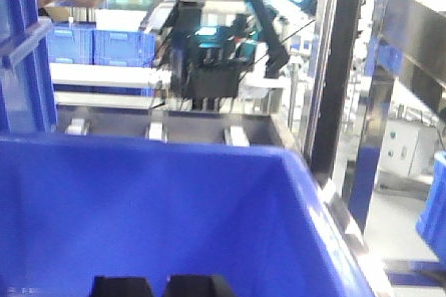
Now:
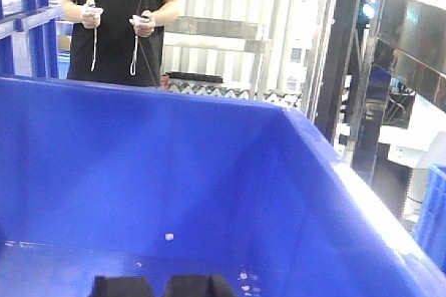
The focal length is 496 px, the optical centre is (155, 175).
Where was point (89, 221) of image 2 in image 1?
[89, 268]
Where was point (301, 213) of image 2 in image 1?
[299, 287]
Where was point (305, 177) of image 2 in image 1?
[303, 251]
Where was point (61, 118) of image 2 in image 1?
[54, 173]
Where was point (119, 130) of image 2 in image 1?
[114, 182]
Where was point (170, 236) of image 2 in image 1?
hidden
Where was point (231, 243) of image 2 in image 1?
[232, 284]
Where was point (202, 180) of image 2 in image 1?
[201, 226]
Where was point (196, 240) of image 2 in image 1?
hidden
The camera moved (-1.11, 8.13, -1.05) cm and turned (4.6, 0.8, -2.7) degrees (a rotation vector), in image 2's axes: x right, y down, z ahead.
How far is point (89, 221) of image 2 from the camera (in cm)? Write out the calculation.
Match in image 1: (89, 268)
Lens distortion: small
Without the rotation = (89, 268) rotated by (-4.6, -0.8, 2.7) degrees = (75, 307)
Shift in y = 307 − 221 = 86 px
Pixels from centre = 307 − 175 = 132 px
Depth = (focal length × move down − pixels from centre × move ahead) / shift = (496 × 8.13 − 132 × (-1.05)) / 86 = (4032.48 − (-138.6)) / 86 = 4171.08 / 86 = 48.5 cm
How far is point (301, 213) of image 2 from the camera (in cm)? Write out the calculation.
Match in image 1: (299, 287)
Lens distortion: small
Without the rotation = (299, 287) rotated by (-4.6, -0.8, 2.7) degrees = (288, 336)
Shift in y = 336 − 213 = 123 px
Pixels from centre = 336 − 175 = 161 px
Depth = (focal length × move down − pixels from centre × move ahead) / shift = (496 × 8.13 − 161 × (-1.05)) / 123 = (4032.48 − (-169.05)) / 123 = 4201.53 / 123 = 34.2 cm
